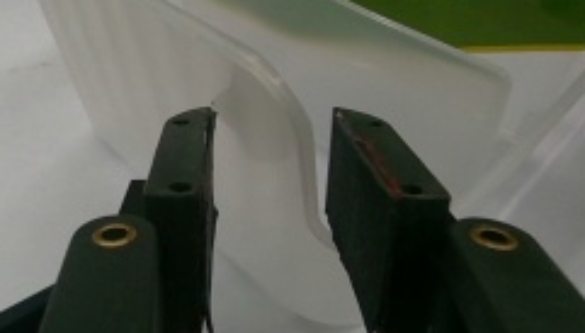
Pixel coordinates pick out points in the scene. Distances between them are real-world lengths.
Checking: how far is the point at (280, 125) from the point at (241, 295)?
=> 8.9 cm
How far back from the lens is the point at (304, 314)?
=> 14.8 cm
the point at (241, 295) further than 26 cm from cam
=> No
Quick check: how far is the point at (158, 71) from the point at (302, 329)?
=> 8.6 cm
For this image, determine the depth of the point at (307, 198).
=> 8.8 cm
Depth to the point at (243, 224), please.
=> 12.1 cm
